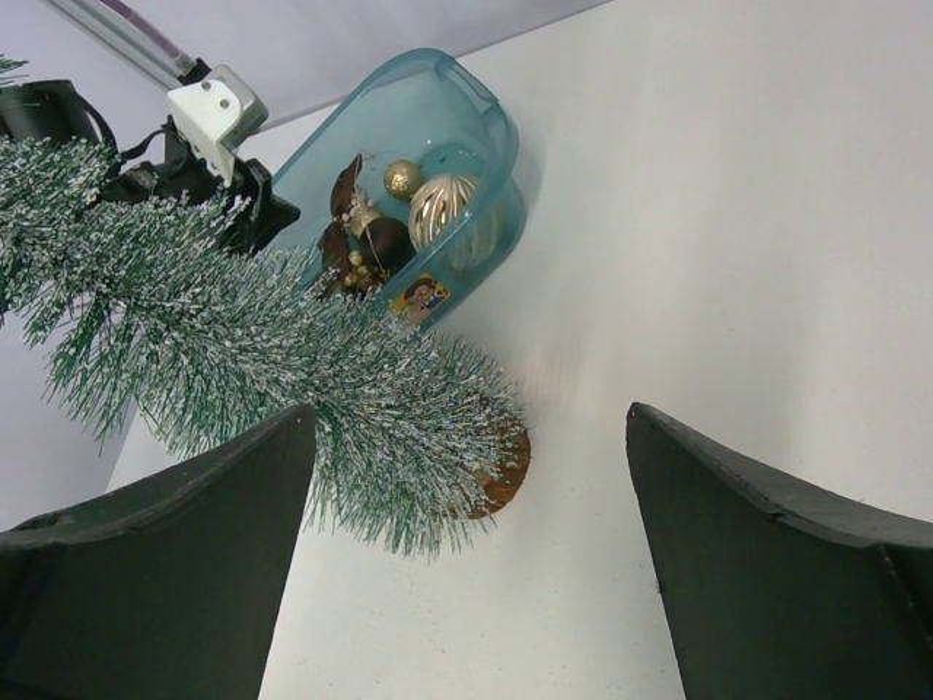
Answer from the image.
Prompt: Is the frosted tree at (201, 336) leftwards compared to the claw?
Response: yep

Prompt: What distance along the pointing axis separates the jaws from the frosted tree at (201, 336) in centimeters?
Response: 8

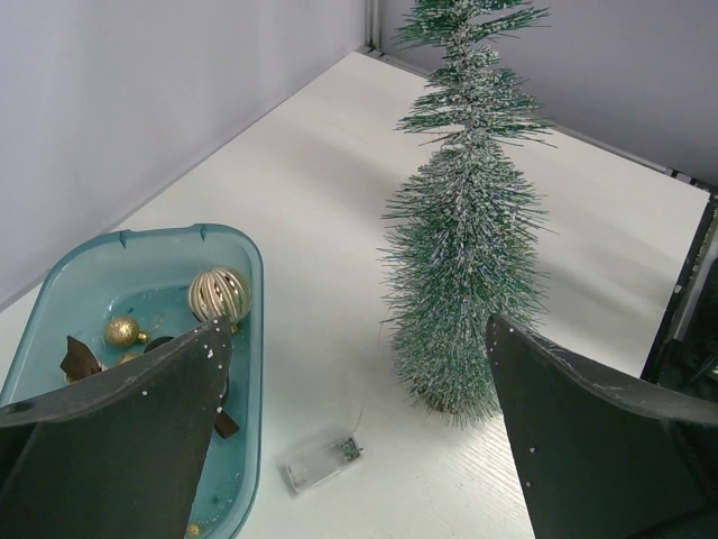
Prompt: Is the frosted tree at (467, 216) leftwards compared to the claw?
Response: nope

Prompt: What distance along the pointing axis separates the jaws from the frosted tree at (467, 216) in centimeters?
Response: 11

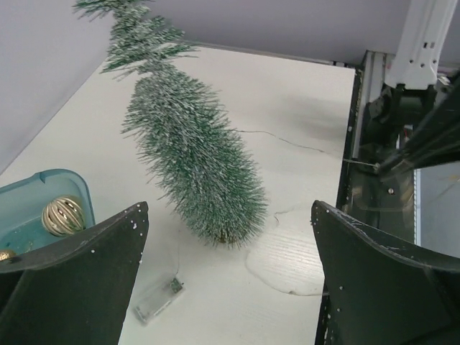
Prompt: Is the pierced gold bauble at (62, 215) leftwards compared to the claw?
Response: yep

Prompt: What distance along the pointing axis separates the jaws from the frosted tree at (203, 168) in centimeters?
Response: 12

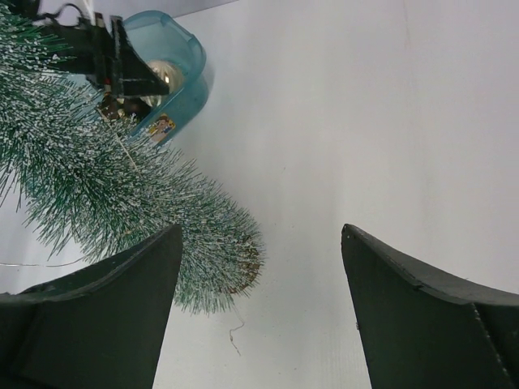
Prompt: Is the tree at (100, 188) leftwards compared to the claw?
Response: yep

Prompt: What distance along the pointing axis separates the jaws from the tree at (100, 188) in centimeters?
Response: 6

